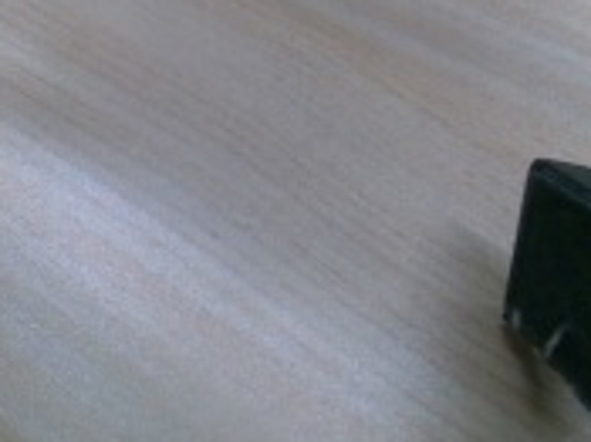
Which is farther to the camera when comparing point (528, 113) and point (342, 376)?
point (528, 113)

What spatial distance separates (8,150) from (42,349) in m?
0.032

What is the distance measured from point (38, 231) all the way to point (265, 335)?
0.116 feet

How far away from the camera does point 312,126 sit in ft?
0.386

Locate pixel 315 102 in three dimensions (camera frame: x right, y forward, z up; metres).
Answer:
(0.003, 0.120, 0.019)

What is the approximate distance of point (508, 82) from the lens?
5.02 inches

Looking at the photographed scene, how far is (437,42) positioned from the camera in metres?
0.129

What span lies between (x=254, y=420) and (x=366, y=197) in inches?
1.46

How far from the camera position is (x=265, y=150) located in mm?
115

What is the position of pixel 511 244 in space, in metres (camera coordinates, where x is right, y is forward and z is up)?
(0.030, 0.116, -0.003)

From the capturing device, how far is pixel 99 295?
0.101 metres

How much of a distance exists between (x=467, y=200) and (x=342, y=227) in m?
0.020

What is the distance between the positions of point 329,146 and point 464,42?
32 mm

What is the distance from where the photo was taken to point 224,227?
108 mm

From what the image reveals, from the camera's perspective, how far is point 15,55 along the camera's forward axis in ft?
0.372

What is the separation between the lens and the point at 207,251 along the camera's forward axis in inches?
4.19

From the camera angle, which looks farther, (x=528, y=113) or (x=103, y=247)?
(x=528, y=113)

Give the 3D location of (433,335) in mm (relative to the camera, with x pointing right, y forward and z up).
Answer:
(18, 108, -15)

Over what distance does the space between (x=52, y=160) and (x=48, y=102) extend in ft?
0.034

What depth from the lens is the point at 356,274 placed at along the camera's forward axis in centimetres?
10.9
